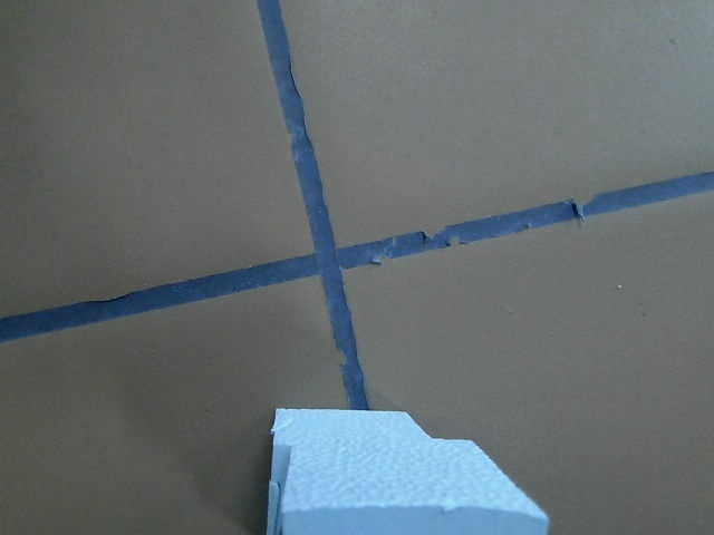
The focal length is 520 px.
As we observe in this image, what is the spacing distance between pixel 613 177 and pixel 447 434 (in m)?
0.151

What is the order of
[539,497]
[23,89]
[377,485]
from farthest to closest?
[539,497] → [23,89] → [377,485]

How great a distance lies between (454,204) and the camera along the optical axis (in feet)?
0.811

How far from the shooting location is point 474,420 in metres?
0.245

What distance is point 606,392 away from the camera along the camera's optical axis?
255 mm

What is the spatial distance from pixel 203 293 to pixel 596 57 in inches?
8.83

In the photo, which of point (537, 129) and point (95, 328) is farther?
point (537, 129)

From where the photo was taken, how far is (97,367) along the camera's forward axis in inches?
8.73

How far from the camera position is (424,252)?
0.802 ft

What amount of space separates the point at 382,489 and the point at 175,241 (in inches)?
5.89

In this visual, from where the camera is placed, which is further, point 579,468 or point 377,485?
point 579,468

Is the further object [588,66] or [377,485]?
[588,66]

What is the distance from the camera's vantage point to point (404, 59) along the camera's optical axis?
246 millimetres

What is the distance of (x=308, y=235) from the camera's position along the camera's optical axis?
0.777 feet

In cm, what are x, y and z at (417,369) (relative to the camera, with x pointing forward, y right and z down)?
(24.2, 2.8, 4.6)

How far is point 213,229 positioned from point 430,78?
0.407 feet

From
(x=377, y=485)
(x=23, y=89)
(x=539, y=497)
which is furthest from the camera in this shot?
(x=539, y=497)

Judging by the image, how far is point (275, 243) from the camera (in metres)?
0.234

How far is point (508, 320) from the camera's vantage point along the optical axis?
0.249 meters

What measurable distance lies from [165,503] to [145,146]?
0.510 feet

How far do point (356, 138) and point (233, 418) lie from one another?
0.138 meters

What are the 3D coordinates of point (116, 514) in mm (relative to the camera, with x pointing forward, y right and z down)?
(221, -103, 104)

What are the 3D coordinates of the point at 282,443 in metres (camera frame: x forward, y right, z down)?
(0.178, -0.026, 0.059)
